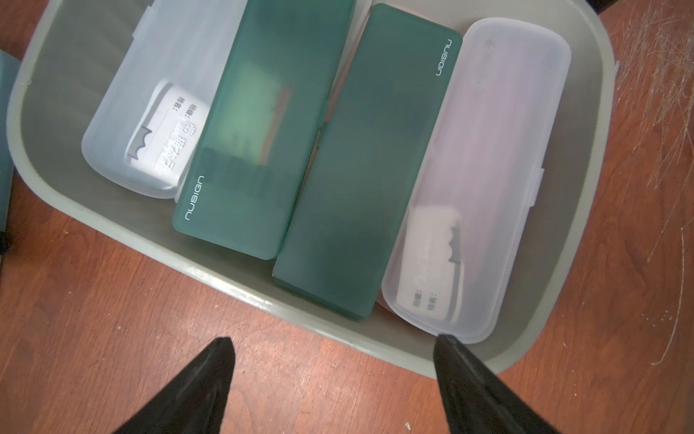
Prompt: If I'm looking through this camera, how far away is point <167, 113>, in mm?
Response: Roughly 184 millimeters

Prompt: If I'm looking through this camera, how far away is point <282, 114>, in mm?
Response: Roughly 162 millimeters

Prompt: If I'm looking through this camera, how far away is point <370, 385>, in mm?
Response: Roughly 199 millimeters

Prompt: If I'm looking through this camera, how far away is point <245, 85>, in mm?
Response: Roughly 162 millimeters

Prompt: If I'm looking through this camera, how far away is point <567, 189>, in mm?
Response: Roughly 159 millimeters

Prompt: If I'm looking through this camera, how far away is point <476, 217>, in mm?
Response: Roughly 167 millimeters

